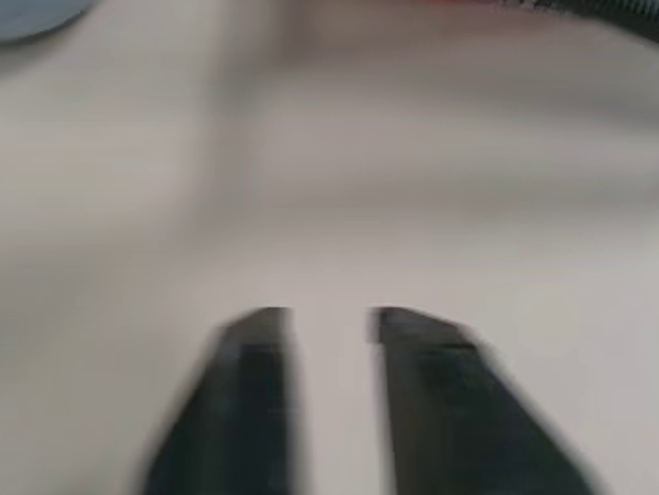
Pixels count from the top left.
Question: Which would the camera see as farther away: the point at column 198, row 28 or the point at column 176, row 216?
Answer: The point at column 198, row 28 is farther.

Question: From the point at column 272, row 110, how far is the point at column 229, row 163?
Answer: About 0.8 in, straight-line.

Question: The point at column 272, row 110 — depth?
Answer: The point at column 272, row 110 sits about 7.7 in away.

Question: Find the distance between the point at column 151, row 482 and the camera.
Answer: It's roughly 2.7 in from the lens.

Question: Can you tell how far the point at column 229, row 163 is from the camera?
Answer: It's 7.2 in away.

